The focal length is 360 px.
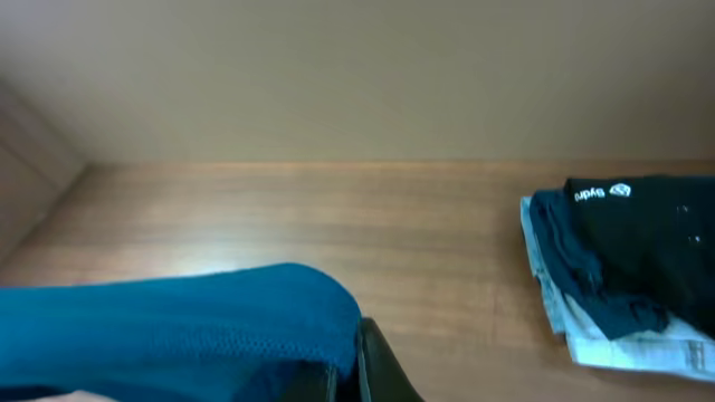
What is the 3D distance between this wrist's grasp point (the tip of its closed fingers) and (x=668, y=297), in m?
0.494

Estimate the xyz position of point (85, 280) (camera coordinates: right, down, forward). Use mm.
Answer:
(-574, 173, 767)

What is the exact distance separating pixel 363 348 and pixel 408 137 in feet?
2.369

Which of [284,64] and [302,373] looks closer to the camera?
[302,373]

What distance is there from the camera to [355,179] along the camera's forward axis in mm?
806

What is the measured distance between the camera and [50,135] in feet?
3.159

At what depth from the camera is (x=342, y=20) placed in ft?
1.934

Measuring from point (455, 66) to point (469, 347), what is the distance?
458 mm

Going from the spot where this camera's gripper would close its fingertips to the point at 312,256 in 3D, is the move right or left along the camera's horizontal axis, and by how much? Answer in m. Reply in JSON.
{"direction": "left", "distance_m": 0.081}

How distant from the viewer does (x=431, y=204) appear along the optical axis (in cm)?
72.6

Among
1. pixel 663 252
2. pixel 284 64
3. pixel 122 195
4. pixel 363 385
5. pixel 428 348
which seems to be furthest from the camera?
pixel 122 195

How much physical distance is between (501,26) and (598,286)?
400mm

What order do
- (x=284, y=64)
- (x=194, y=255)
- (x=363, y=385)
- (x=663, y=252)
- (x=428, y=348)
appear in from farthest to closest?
(x=194, y=255), (x=284, y=64), (x=428, y=348), (x=663, y=252), (x=363, y=385)

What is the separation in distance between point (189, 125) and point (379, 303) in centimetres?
60.5

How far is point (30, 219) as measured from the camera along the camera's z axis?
92.2 cm

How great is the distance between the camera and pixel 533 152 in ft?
2.426

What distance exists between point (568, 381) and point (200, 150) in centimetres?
88.8

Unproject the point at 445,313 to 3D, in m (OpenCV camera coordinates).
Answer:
(0.147, 0.183, 0.584)

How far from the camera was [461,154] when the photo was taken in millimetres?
778

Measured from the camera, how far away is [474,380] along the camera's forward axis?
51.5cm

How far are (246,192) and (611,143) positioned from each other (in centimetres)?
76.7

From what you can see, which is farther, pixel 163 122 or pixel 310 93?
pixel 163 122

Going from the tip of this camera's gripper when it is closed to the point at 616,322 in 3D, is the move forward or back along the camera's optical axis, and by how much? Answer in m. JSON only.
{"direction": "forward", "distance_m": 0.348}

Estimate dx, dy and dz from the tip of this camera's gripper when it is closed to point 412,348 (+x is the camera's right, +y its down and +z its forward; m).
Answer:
(0.091, 0.196, 0.463)

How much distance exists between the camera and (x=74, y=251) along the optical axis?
0.830 meters

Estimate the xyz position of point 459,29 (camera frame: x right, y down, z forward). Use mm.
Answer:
(166, -268, 567)

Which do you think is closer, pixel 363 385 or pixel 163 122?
pixel 363 385
